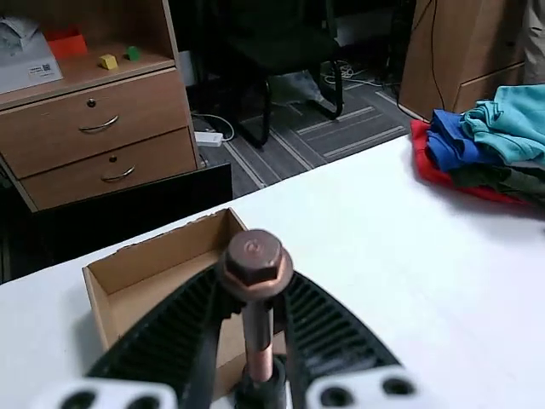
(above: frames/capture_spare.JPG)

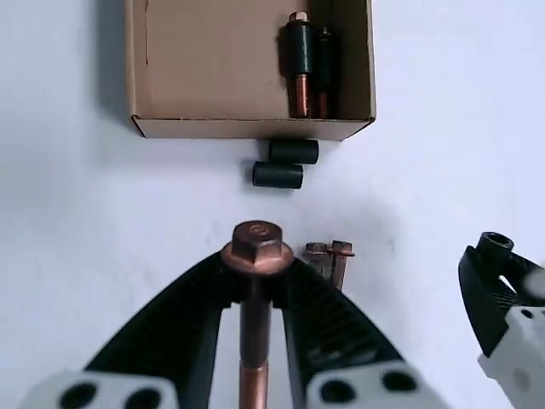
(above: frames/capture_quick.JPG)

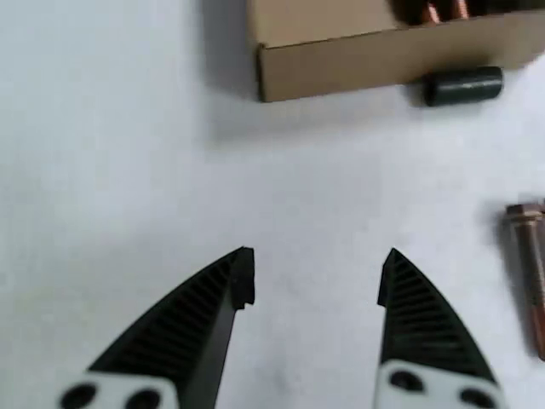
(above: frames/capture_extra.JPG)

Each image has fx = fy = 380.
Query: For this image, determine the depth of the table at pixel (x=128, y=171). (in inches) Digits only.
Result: 8.1
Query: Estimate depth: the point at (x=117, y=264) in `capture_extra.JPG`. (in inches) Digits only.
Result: 7.6
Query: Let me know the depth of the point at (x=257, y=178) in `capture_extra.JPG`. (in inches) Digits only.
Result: 7.9
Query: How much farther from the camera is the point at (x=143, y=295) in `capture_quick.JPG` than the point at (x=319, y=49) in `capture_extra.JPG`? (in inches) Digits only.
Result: 3.8
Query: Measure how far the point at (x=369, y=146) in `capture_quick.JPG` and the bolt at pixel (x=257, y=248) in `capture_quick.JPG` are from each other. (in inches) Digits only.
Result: 8.7
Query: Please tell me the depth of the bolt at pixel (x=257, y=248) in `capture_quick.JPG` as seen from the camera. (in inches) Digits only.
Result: 4.6
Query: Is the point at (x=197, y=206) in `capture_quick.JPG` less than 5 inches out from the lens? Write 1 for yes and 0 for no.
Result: 0
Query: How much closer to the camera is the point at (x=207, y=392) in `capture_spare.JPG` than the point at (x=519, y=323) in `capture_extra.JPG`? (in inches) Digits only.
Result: 3.4
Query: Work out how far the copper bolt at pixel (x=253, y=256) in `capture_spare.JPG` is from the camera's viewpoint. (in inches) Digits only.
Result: 4.6
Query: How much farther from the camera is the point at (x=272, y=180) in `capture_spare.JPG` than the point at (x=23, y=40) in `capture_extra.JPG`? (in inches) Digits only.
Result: 66.5
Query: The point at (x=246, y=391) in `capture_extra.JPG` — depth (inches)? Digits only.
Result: 7.0
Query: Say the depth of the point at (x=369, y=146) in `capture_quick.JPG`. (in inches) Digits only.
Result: 12.3
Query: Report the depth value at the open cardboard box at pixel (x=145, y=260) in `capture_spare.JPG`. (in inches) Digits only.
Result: 17.0
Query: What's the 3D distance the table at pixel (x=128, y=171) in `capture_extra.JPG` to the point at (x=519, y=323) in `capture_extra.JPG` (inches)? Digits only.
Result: 8.2
